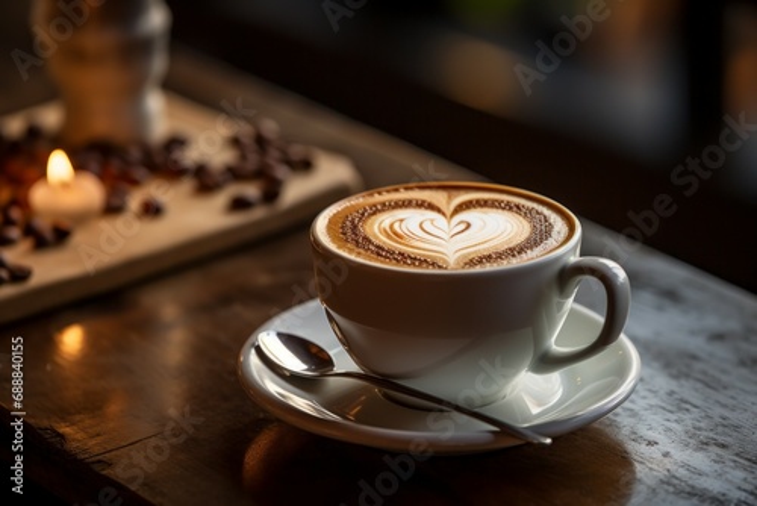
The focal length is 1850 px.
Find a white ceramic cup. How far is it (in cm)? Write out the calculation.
Location: (462, 312)
Endpoints: (326, 312), (626, 312)
Size in the image = 626 - 326 = 300 px
Actual size ≈ 11.2 cm
Distance from the camera = focal length × actual size / size in the image = 1850 × 11.2 / 300 = 69.1 cm
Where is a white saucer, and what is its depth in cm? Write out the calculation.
Location: (439, 427)
Endpoints: (249, 394), (633, 388)
Size in the image = √((633 - 249)² + (394 - 388)²) = 384 px
Actual size ≈ 14.8 cm
Distance from the camera = focal length × actual size / size in the image = 1850 × 14.8 / 384 = 71.3 cm
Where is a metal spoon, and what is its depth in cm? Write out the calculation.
Location: (324, 367)
Endpoints: (258, 343), (548, 440)
Size in the image = √((548 - 258)² + (440 - 343)²) = 306 px
Actual size ≈ 12.1 cm
Distance from the camera = focal length × actual size / size in the image = 1850 × 12.1 / 306 = 73.2 cm
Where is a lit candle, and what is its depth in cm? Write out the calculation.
Location: (67, 193)
Endpoints: (34, 184), (103, 203)
Size in the image = √((103 - 34)² + (203 - 184)²) = 72 px
Actual size ≈ 3.6 cm
Distance from the camera = focal length × actual size / size in the image = 1850 × 3.6 / 72 = 92.5 cm
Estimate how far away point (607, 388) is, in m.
0.71
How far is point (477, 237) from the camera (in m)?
0.72
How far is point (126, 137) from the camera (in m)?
1.05
